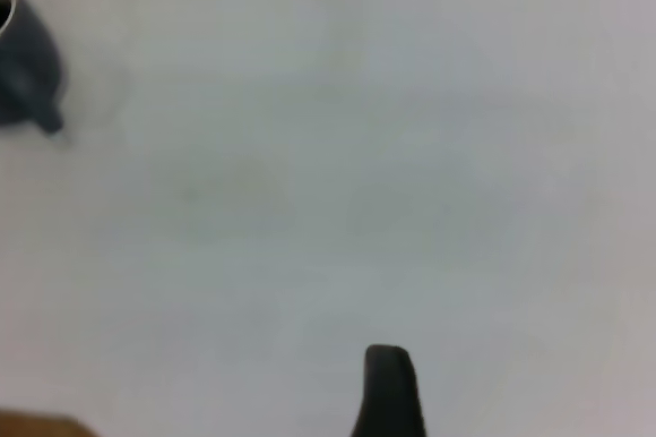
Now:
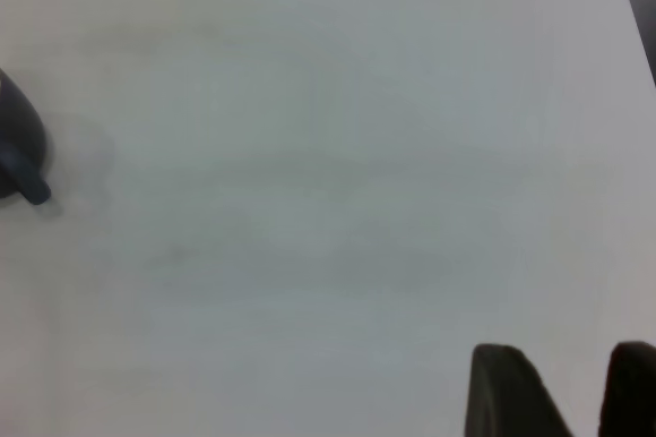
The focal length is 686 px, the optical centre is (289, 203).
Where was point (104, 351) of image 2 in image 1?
[110, 289]
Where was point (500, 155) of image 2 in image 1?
[533, 116]
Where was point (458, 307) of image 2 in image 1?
[475, 271]
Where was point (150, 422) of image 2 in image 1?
[153, 364]
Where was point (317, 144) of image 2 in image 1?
[342, 91]
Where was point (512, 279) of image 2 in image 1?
[534, 246]
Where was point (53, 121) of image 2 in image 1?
[69, 47]
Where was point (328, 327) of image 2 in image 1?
[339, 282]
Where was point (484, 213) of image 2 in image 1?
[511, 176]
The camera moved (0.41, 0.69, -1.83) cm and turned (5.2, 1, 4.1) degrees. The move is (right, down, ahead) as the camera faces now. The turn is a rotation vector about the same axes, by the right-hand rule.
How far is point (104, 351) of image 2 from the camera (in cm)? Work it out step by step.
Match in image 1: (110, 289)
Lens distortion: small
With the camera's turn undone = (110, 289) rotated by (-5.2, -1, -4.1) degrees = (103, 367)
Shift in y = 367 − 351 = 16 px
Pixels from centre = 367 − 203 = 164 px
Depth = (focal length × move down − pixels from centre × move ahead) ÷ shift = (686 × 0.69 − 164 × (-1.83)) ÷ 16 = (473.34 − (-300.12)) ÷ 16 = 773.46 ÷ 16 = 48.3 cm
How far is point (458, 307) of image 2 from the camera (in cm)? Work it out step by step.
Match in image 1: (475, 271)
Lens distortion: small
With the camera's turn undone = (475, 271) rotated by (-5.2, -1, -4.1) degrees = (471, 321)
Shift in y = 321 − 307 = 14 px
Pixels from centre = 321 − 203 = 118 px
Depth = (focal length × move down − pixels from centre × move ahead) ÷ shift = (686 × 0.69 − 118 × (-1.83)) ÷ 14 = (473.34 − (-215.94)) ÷ 14 = 689.28 ÷ 14 = 49.2 cm
